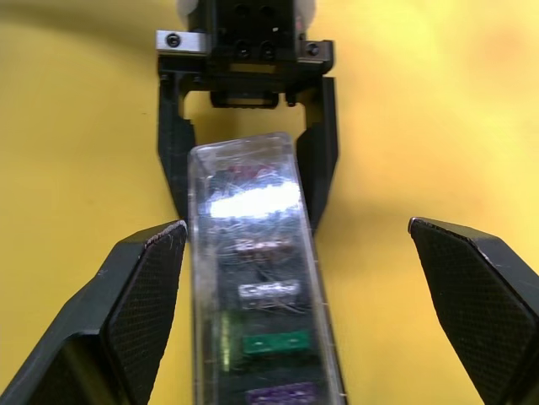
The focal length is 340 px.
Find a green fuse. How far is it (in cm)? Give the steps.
Pixel: (296, 341)
Edge pixels: (244, 346), (309, 339)
Apparent size = √((309 − 244)² + (346 − 339)²) = 65 px
True size ≈ 2.0 cm
Depth = focal length × true size ÷ apparent size = 340 × 2.0 ÷ 65 = 10.5 cm
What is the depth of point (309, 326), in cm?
10.2
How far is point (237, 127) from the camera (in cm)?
18.2
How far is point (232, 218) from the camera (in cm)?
11.9
